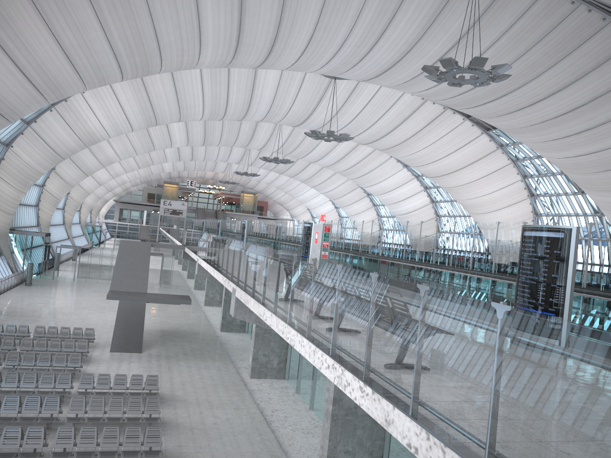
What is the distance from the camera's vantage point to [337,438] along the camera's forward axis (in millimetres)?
13422

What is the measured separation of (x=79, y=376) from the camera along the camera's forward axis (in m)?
20.4

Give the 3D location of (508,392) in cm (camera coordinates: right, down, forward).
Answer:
(121, 97, 315)

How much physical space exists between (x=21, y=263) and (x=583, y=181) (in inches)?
1857

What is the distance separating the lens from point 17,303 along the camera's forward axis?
34.3m

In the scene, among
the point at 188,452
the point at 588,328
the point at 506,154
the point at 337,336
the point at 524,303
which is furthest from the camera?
the point at 506,154

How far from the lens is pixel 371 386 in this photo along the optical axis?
16.2 feet

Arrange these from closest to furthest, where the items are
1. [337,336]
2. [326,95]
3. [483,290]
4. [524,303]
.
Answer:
[337,336]
[524,303]
[483,290]
[326,95]

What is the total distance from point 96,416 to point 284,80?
32.2 metres

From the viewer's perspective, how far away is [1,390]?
16826mm

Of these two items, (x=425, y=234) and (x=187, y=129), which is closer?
(x=425, y=234)

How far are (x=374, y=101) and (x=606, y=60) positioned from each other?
19.5m

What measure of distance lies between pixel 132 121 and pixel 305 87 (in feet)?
48.5

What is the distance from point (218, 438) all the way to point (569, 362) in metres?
14.9

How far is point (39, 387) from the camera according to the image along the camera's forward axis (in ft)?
57.0

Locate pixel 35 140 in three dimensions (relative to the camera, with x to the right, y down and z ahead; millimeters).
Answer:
(-20622, -6768, 40416)

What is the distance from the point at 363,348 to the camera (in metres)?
5.21

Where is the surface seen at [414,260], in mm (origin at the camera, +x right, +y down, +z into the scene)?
(3543, 1039, 17218)

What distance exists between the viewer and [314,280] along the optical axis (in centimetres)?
692

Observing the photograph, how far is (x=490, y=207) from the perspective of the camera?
54427 mm

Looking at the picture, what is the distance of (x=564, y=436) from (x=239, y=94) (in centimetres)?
4360

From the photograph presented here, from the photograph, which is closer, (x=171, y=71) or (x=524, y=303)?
(x=524, y=303)
